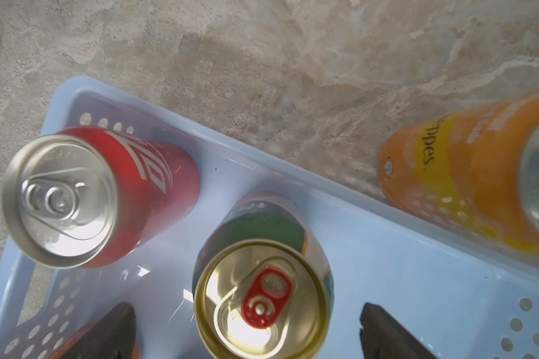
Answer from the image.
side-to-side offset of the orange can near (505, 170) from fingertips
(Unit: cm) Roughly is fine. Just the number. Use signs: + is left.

-10

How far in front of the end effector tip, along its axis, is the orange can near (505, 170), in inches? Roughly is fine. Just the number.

1

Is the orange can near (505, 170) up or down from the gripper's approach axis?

up

